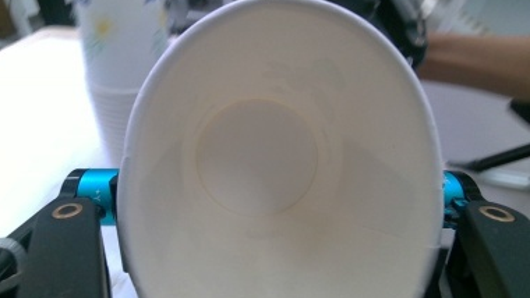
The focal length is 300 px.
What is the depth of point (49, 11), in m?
1.30
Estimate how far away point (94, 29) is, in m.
0.20
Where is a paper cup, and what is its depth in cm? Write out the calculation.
Pixel: (120, 10)
Edges: (81, 36), (166, 36)
Size in the image = 166 − 81 = 85 px
Physical size ≈ 5.6 cm
Depth = focal length × physical size / size in the image = 300 × 5.6 / 85 = 19.8 cm
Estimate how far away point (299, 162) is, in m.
0.10
